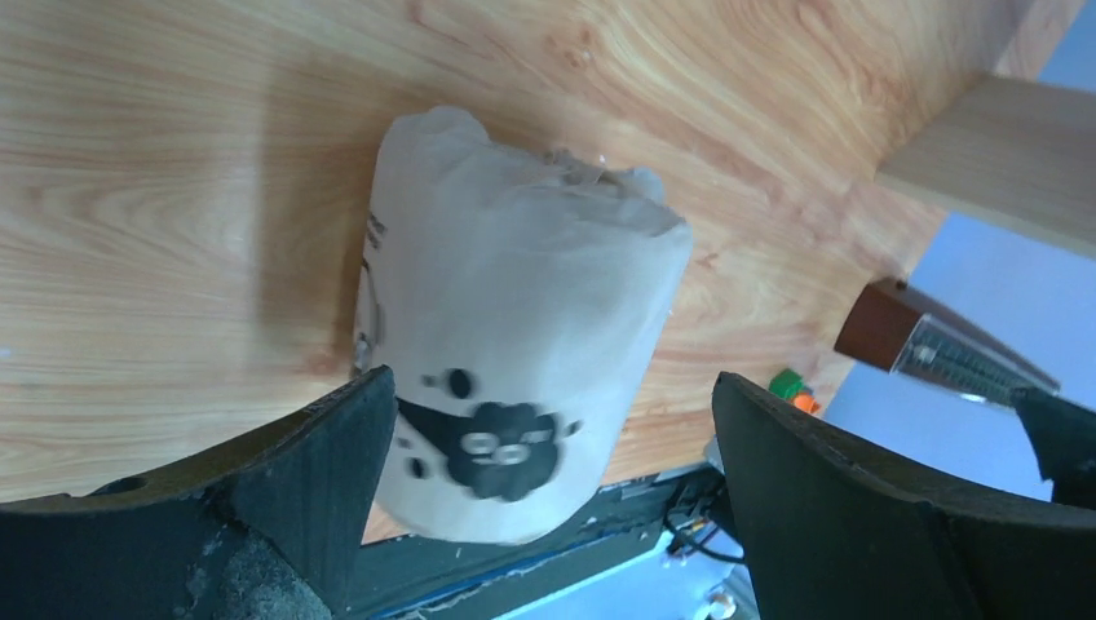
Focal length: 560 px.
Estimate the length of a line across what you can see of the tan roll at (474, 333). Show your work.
Actual size ≈ 9.5 cm
Edges: (360, 296), (639, 387)
Size in pixels = sqrt((639 - 360)^2 + (387 - 296)^2) = 293 px
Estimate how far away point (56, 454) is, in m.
0.183
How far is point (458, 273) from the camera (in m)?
0.148
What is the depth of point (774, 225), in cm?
42.7
